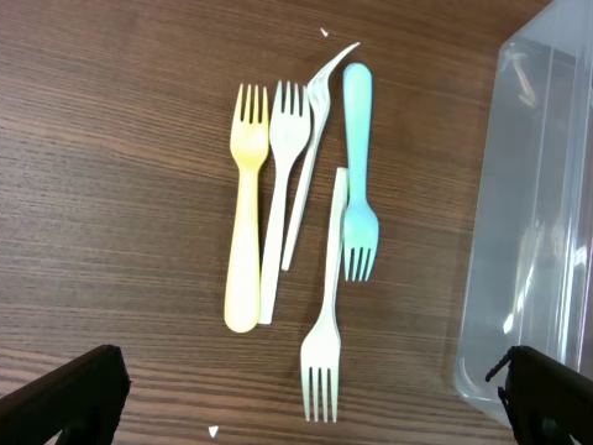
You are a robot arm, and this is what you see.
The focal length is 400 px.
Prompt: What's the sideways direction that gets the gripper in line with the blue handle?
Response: Right

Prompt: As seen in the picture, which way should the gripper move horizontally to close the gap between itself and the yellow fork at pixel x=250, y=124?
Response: Left

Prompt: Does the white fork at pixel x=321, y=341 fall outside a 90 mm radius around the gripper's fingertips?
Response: Yep

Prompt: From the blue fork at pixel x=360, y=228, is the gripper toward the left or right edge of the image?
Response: Left

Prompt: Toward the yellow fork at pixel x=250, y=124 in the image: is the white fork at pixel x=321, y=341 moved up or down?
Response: Up

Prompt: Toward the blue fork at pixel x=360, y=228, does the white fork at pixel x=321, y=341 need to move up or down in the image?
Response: Up

